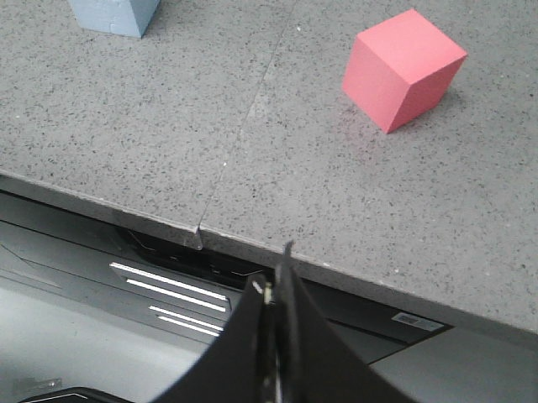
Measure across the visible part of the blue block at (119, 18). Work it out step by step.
Actual size ~ 6.6 cm
Edges: (76, 18), (150, 18)
Size in the image = 150 - 76 = 74 px
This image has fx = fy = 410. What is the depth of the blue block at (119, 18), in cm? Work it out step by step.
Distance from the camera = focal length * actual size / size in the image = 410 * 6.6 / 74 = 36.6 cm
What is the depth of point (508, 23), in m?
0.42
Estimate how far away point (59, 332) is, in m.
1.08
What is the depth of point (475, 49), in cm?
39.7
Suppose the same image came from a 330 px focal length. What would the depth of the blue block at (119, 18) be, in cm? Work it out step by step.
Distance from the camera = focal length * actual size / size in the image = 330 * 6.6 / 74 = 29.4 cm
